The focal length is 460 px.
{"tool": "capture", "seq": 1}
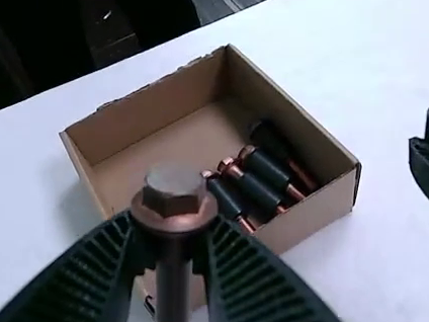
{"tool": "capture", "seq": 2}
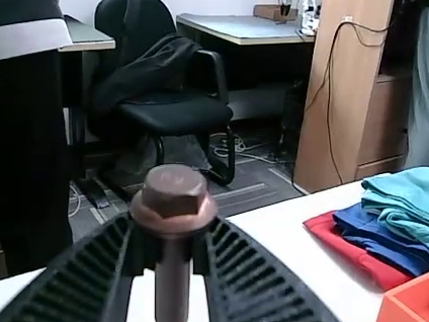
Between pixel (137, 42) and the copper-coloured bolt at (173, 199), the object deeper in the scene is pixel (137, 42).
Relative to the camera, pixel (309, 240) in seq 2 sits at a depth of 58.6 centimetres.
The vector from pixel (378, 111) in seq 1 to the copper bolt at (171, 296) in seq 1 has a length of 29.5 centimetres.
